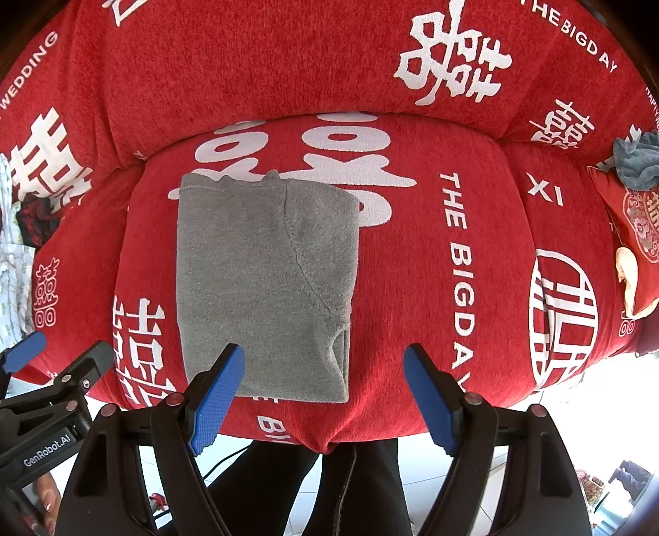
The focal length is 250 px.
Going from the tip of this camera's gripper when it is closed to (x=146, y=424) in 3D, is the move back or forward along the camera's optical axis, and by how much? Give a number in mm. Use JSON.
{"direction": "back", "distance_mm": 67}

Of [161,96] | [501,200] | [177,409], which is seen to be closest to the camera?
[177,409]

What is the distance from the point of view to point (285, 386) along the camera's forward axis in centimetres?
26.6

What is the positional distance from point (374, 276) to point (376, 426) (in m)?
0.211

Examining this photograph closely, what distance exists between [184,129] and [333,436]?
558mm

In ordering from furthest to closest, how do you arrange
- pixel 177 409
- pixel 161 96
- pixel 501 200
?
pixel 501 200 > pixel 161 96 > pixel 177 409

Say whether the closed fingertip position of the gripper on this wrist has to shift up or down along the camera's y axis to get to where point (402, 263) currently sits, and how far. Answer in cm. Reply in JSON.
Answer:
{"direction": "up", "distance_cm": 5.7}

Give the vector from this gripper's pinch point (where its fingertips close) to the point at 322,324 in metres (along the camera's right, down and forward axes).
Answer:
(-0.004, 0.011, 0.135)

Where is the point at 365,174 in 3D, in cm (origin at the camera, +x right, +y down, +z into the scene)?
(6.1, -15.6, 34.8)

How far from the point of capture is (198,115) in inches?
12.28

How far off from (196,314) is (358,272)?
0.205 metres

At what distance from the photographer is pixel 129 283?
34.5cm

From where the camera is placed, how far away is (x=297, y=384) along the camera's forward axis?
0.266 meters

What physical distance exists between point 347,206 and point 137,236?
1.229 feet

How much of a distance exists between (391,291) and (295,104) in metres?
0.320

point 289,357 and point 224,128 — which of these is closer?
point 289,357

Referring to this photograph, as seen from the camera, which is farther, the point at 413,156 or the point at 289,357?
the point at 413,156

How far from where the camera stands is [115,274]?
376 mm

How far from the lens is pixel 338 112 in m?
0.383

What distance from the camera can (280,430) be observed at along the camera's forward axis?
31.1cm

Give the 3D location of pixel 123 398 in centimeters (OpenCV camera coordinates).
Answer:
(-40.8, 23.9, 34.6)

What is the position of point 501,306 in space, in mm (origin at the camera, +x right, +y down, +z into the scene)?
(259, 39, 305)

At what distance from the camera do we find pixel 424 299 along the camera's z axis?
1.011 ft

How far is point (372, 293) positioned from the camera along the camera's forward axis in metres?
0.311

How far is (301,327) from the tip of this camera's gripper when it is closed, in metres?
0.145

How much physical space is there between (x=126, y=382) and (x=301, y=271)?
40.0 centimetres

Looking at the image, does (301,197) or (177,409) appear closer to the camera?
(177,409)
